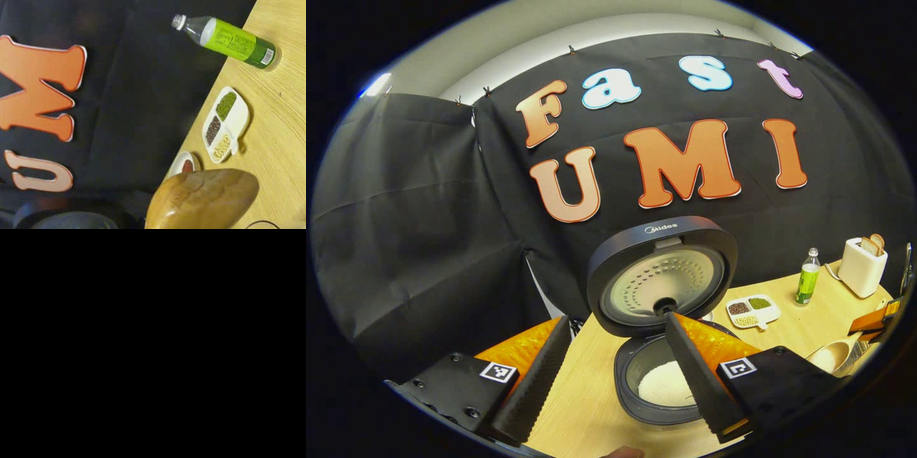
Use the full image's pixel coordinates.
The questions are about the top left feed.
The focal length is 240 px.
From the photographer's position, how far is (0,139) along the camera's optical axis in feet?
2.35

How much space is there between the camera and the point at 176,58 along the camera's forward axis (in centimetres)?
61.5

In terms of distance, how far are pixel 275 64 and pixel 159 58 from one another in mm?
327

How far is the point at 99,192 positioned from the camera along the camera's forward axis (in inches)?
34.93

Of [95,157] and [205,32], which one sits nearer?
[205,32]

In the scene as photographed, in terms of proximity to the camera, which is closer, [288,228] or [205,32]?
[288,228]

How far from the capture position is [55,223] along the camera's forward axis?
12.46 inches

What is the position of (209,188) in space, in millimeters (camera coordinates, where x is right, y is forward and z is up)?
(20, 76, -30)

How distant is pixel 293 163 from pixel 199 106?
1.448ft

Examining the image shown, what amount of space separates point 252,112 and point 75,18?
1.661 feet

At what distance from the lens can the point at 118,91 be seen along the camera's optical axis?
66.6 cm

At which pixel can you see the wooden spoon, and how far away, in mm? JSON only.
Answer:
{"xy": [192, 218], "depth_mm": 71}

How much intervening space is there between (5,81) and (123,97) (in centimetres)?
39.2

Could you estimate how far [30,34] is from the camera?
544 mm

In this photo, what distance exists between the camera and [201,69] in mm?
635

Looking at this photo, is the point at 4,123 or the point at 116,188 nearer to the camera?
the point at 4,123

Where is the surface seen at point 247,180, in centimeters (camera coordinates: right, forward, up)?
(3.6, 7.8, -2.8)

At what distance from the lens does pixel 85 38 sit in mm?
572
